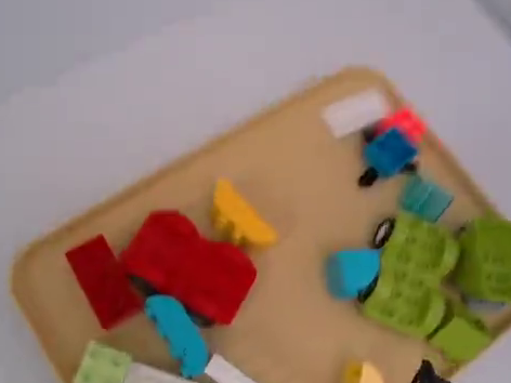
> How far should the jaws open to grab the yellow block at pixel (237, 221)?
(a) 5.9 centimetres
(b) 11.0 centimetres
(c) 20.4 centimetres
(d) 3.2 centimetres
(d)
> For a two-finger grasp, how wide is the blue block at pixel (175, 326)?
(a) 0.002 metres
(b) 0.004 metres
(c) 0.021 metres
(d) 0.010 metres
(c)
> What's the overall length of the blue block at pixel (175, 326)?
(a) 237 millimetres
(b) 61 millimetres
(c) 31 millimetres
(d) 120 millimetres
(b)
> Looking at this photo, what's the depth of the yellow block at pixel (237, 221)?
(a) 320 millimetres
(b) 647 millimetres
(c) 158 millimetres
(a)
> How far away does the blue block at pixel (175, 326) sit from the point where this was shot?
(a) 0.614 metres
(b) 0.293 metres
(b)
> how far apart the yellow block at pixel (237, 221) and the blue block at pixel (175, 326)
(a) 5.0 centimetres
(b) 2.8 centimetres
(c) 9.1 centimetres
(c)
